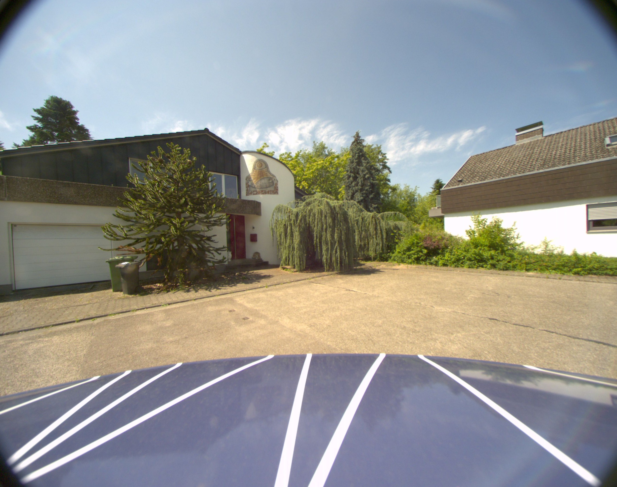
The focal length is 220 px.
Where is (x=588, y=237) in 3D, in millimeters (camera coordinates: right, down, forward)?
(11367, -360, 8851)

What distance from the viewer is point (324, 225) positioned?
27.9 feet

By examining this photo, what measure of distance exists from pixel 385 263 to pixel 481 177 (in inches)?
279

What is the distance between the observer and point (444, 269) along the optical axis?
8.90 m

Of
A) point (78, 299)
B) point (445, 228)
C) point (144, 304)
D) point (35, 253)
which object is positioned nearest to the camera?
point (144, 304)

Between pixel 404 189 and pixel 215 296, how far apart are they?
192 ft

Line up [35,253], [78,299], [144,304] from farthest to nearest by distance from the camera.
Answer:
[35,253] → [78,299] → [144,304]

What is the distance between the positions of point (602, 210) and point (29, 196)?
2039 centimetres

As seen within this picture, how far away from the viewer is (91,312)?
5.37 metres

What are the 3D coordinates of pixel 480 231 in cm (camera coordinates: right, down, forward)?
(765, -67, 973)

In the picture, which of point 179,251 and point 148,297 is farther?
point 179,251

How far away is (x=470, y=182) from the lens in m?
12.0

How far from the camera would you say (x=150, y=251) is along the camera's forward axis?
24.6 feet

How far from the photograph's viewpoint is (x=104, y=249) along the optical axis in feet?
26.2

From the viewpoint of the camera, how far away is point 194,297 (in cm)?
651

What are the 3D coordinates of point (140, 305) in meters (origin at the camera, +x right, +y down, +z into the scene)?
(-4.56, 1.59, 5.83)

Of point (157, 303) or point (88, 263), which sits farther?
point (88, 263)

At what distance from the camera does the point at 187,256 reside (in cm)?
823

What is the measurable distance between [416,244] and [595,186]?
676 centimetres

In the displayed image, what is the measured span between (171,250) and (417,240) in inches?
432

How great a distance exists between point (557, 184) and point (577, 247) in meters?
2.77

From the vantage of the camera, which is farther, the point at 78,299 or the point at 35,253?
the point at 35,253

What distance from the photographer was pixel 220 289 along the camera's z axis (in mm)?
7455
